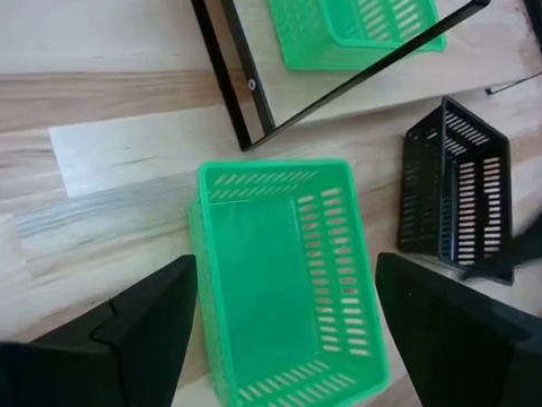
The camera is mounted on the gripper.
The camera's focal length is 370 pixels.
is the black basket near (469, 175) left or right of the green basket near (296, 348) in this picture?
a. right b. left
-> a
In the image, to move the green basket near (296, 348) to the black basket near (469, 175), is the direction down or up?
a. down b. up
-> b
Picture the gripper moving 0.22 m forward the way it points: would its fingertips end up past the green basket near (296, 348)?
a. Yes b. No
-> a
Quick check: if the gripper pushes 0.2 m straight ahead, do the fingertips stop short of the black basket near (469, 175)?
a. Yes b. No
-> a
